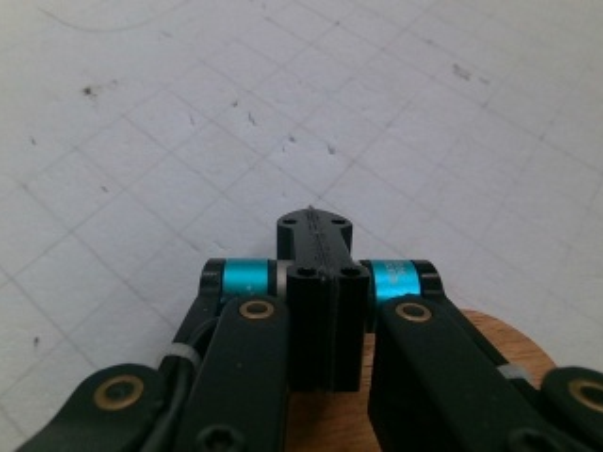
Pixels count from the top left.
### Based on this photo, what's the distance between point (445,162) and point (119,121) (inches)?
~4.5 inches

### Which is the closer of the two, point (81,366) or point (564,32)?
point (81,366)

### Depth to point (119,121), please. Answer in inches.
~5.4 inches

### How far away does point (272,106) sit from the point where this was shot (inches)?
~5.9 inches

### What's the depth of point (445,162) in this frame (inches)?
~5.8 inches

